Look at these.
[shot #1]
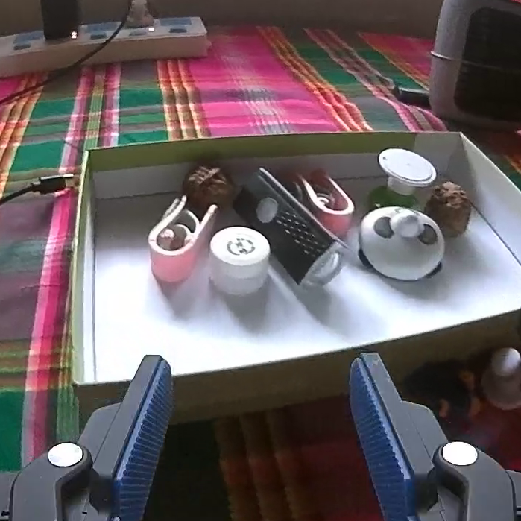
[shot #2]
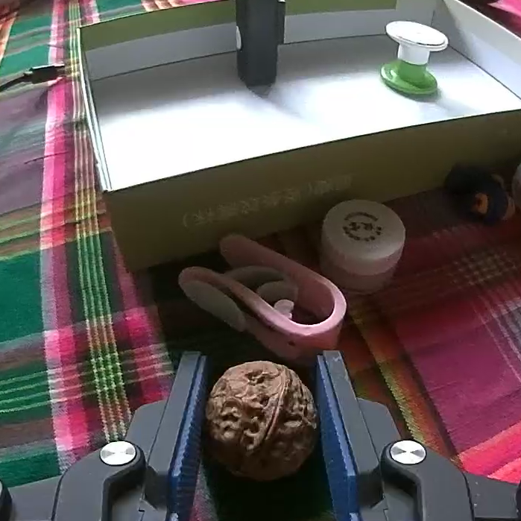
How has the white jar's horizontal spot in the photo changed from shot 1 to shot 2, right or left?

Right

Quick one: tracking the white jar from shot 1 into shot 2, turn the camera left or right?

Right

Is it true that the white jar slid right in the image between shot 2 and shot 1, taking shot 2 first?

No

